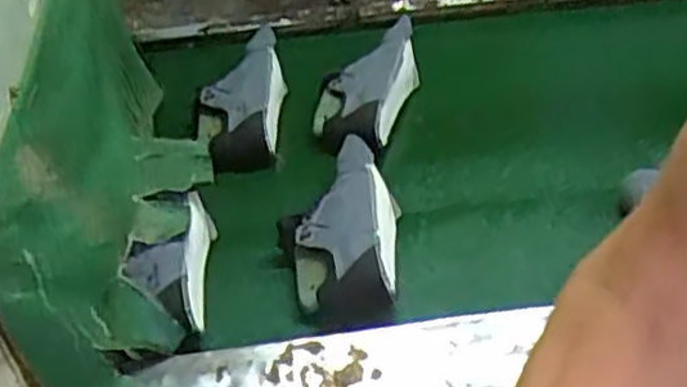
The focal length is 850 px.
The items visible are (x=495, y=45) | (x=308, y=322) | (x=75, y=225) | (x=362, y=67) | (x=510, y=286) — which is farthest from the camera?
(x=495, y=45)

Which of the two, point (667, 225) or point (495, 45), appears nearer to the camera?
point (667, 225)

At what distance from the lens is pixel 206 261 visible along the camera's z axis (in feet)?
3.413

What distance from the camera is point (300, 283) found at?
1.040m

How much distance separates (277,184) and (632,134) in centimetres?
59.1

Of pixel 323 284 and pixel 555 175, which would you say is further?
pixel 555 175

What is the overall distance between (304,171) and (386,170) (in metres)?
0.123

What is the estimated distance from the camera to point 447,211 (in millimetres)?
1188

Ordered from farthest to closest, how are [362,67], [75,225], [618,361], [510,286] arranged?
[362,67], [510,286], [75,225], [618,361]

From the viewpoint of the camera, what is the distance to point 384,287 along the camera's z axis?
1.020m

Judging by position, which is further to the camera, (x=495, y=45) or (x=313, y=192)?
(x=495, y=45)

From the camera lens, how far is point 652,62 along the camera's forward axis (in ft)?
4.794

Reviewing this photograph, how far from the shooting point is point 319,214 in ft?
3.540

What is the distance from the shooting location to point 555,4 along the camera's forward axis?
5.008 ft

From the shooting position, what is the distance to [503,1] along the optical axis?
151.3 cm

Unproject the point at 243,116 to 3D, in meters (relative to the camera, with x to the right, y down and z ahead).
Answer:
(-0.146, -0.113, 1.259)

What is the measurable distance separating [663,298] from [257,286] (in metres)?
0.745

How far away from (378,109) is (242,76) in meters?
0.227

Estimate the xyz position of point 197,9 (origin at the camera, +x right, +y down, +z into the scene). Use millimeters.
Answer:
(-260, -327, 1539)

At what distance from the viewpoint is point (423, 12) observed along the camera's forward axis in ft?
4.764

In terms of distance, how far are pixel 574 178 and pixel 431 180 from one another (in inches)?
8.08

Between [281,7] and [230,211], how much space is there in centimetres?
52.8

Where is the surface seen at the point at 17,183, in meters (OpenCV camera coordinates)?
(-0.320, -0.010, 0.838)
